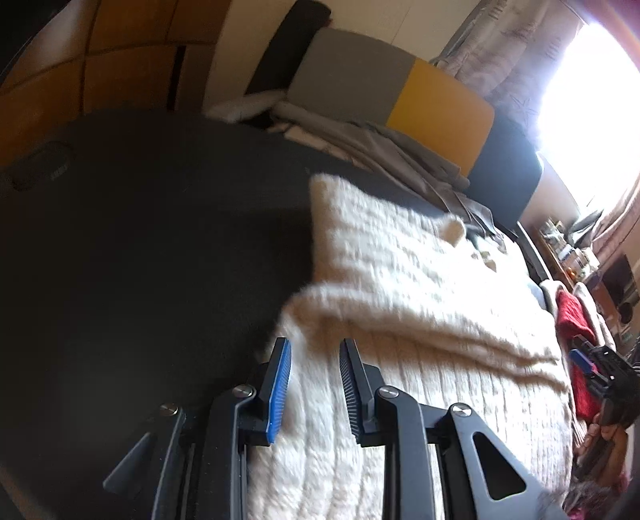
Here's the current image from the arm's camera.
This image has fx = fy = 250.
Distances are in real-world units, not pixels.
Query: I'd like to know the distance between pixel (375, 343) and pixel (446, 383).
Result: Looks like 0.070 m.
Query: I'd like to know the distance between pixel (439, 434) and pixel (396, 426).
Result: Looks like 0.019 m.
Query: I'd like to know the distance between pixel (410, 411) and pixel (290, 489).
Result: Looks like 0.080 m.
